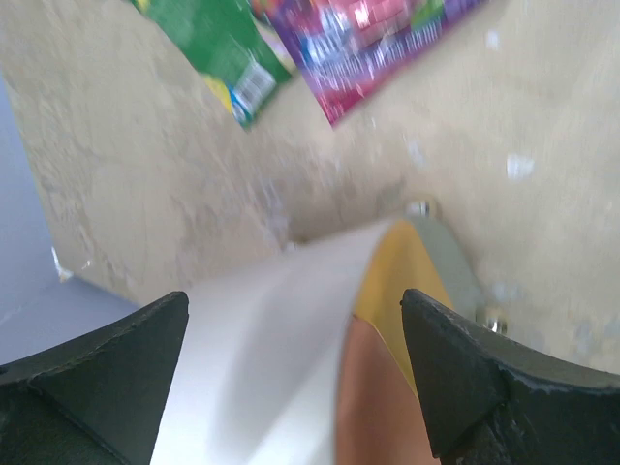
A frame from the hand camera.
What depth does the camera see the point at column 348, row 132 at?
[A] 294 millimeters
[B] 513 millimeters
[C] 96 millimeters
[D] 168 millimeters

[A] 294 millimeters

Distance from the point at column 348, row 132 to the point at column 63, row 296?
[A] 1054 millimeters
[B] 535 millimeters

[B] 535 millimeters

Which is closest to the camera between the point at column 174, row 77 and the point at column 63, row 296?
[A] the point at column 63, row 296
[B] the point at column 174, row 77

[B] the point at column 174, row 77

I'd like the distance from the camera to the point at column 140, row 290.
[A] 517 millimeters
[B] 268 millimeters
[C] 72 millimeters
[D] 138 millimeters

[A] 517 millimeters

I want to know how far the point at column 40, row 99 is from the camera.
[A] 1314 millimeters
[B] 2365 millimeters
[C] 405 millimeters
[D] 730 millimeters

[C] 405 millimeters

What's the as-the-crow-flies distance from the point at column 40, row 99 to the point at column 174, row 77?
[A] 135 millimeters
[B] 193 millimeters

[B] 193 millimeters

